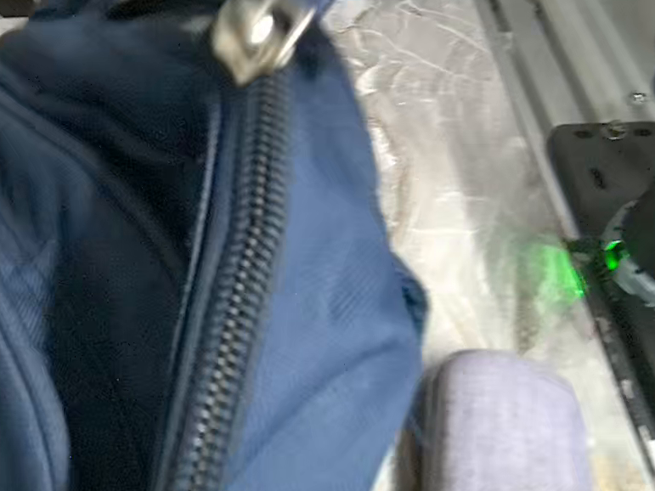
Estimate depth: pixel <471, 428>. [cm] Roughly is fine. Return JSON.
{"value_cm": 28}

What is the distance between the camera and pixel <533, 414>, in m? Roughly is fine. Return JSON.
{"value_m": 0.29}

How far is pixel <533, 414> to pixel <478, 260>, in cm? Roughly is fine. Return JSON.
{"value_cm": 11}

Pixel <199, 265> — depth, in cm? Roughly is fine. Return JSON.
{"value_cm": 7}

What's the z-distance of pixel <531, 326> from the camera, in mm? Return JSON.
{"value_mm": 356}

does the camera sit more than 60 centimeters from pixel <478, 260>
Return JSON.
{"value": false}

